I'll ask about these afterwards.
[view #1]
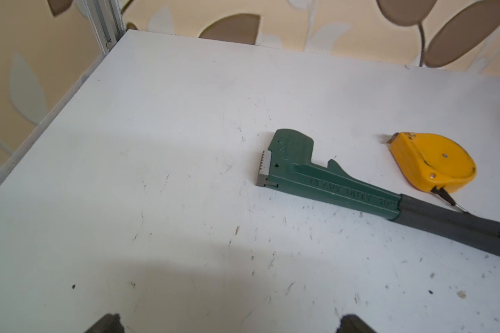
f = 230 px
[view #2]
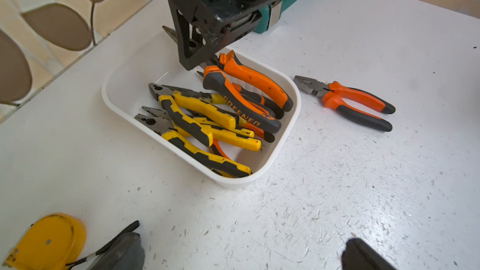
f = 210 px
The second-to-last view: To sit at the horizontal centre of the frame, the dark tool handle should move left.
